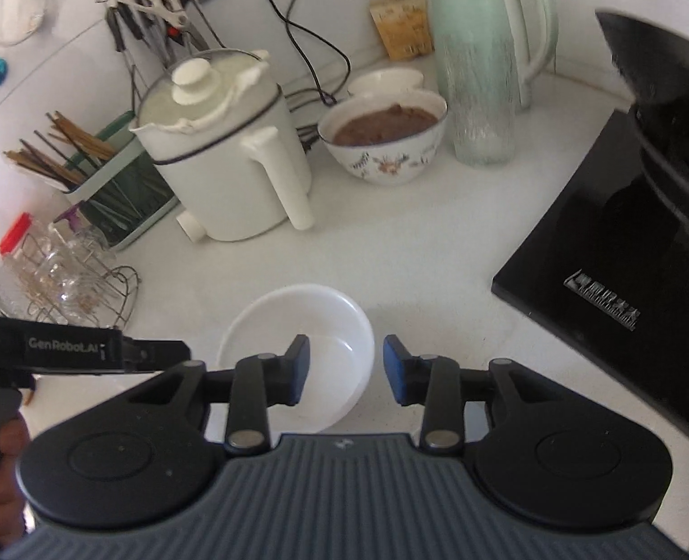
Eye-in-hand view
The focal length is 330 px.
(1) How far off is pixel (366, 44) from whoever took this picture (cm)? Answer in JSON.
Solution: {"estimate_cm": 64.2}
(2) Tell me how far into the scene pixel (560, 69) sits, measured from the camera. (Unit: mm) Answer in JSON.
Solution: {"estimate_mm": 460}
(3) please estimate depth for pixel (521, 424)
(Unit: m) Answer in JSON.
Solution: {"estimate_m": 0.057}
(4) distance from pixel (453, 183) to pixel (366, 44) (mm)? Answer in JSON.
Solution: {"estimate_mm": 533}
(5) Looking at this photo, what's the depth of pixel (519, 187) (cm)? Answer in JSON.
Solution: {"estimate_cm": 32.6}
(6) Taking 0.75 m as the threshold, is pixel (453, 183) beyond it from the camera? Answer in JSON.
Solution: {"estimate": false}
